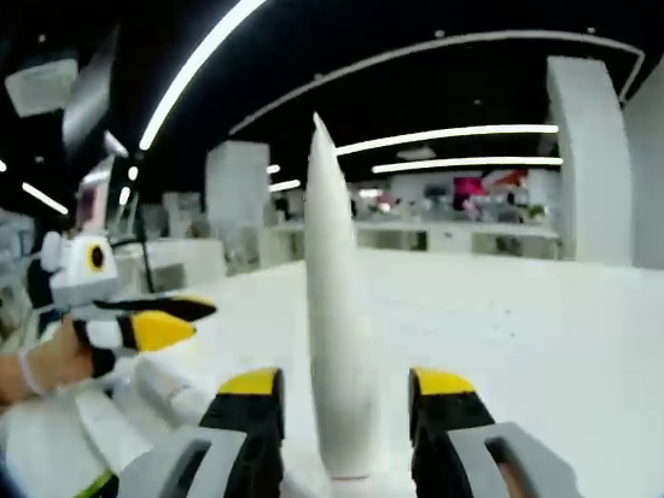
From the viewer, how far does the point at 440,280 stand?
0.547m

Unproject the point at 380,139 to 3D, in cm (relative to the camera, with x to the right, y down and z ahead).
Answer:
(91.2, -212.4, 455.3)

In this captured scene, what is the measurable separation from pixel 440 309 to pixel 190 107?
14.747ft

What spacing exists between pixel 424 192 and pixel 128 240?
4.655 meters

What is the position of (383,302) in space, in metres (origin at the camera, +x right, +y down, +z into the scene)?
(0.092, 0.096, 0.448)

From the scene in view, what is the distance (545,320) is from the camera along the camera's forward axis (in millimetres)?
272

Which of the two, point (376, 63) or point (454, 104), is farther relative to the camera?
point (454, 104)

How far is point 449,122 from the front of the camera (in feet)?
12.547

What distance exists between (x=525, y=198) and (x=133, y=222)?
5.205 metres

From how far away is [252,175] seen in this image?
4.514m

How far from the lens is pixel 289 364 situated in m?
0.262

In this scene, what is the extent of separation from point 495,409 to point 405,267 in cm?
57.5

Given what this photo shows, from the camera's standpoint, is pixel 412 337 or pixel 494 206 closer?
pixel 412 337

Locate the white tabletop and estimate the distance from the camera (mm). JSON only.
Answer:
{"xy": [545, 333], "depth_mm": 239}

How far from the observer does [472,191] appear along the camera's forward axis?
4.080 m

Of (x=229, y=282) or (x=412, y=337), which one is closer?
(x=412, y=337)

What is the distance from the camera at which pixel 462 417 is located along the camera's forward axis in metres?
0.059

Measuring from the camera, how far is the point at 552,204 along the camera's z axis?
3.163 metres
